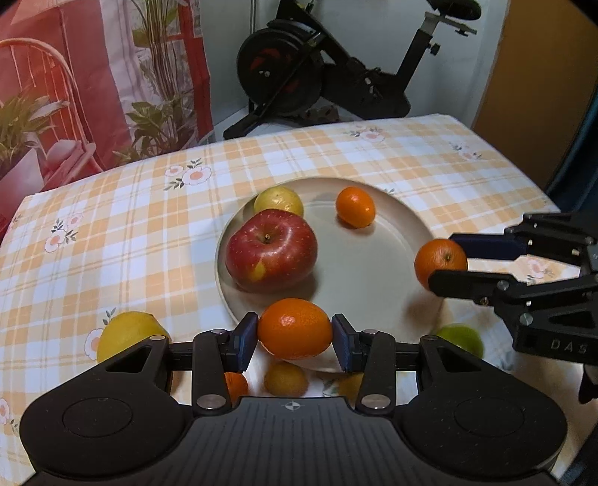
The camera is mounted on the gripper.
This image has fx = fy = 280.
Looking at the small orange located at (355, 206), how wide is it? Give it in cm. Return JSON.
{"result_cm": 3.9}
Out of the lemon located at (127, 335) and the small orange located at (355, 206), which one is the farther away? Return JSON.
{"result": "small orange"}
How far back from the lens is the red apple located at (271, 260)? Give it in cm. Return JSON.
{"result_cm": 18.9}
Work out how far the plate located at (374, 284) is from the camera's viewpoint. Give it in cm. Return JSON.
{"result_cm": 23.6}
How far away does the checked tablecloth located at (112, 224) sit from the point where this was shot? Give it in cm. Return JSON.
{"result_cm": 28.1}
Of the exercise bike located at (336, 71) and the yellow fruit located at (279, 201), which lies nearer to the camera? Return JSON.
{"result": "yellow fruit"}
